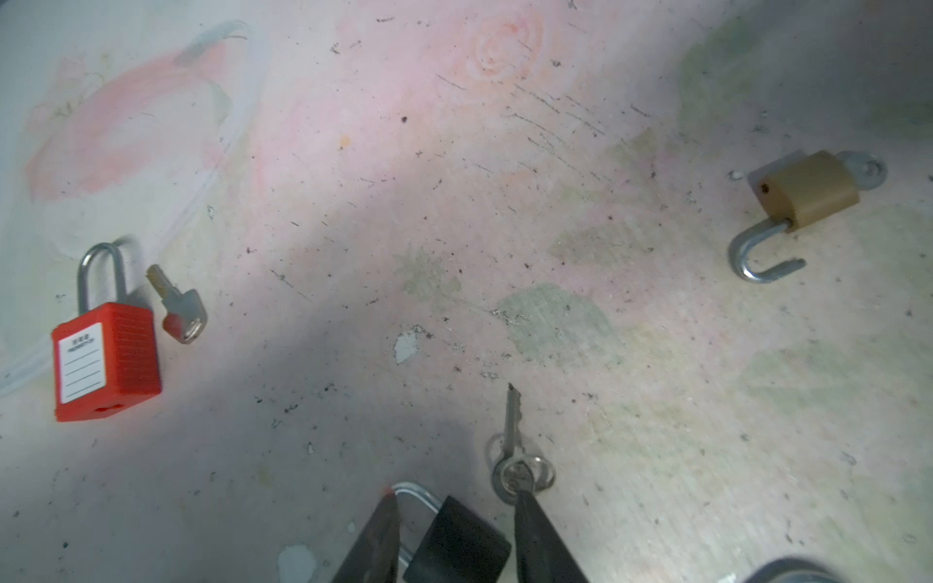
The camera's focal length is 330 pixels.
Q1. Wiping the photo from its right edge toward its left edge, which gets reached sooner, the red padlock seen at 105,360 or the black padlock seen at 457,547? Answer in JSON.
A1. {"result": "the black padlock"}

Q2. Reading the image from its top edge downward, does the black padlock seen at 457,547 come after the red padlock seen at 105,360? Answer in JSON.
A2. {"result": "yes"}

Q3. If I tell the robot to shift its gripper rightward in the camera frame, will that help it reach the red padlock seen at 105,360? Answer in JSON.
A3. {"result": "no"}

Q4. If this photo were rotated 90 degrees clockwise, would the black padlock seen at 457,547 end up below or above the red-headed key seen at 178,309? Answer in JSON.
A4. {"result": "below"}

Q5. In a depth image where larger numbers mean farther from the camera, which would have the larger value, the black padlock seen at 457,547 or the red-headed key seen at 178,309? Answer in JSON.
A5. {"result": "the red-headed key"}

